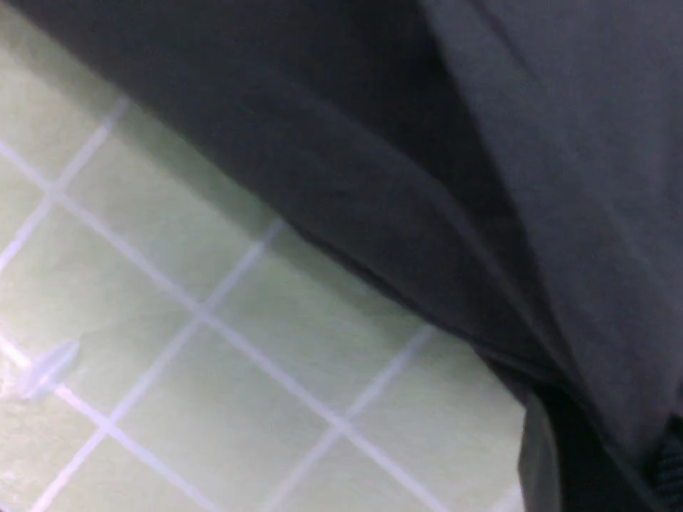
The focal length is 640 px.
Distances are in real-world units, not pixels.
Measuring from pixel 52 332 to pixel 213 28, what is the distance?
0.283 ft

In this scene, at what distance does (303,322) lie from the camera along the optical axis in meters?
0.165

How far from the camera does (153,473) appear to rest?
0.172 meters

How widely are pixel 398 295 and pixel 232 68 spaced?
0.068m

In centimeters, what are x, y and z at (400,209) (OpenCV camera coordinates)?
(1.4, -1.1, 15.8)

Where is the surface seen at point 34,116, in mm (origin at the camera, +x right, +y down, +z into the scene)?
(-74, -34, 158)

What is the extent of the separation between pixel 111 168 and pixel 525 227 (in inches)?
3.98

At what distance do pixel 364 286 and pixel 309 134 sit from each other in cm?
4.0

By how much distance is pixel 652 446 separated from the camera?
0.088 meters

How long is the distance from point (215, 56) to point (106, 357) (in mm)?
81

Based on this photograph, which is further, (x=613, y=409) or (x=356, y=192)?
(x=356, y=192)

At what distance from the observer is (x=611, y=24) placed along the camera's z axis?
15.3 cm

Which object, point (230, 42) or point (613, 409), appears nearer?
point (613, 409)

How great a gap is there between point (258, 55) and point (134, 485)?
116 millimetres

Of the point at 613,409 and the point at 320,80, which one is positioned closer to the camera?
the point at 613,409

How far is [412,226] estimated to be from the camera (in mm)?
158

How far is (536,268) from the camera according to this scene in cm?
15.1

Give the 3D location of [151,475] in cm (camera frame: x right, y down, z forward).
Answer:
(-5.0, 5.8, 17.2)

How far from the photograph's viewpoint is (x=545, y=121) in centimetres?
15.3

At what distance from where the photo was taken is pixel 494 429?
0.168 metres

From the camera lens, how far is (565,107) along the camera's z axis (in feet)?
0.508
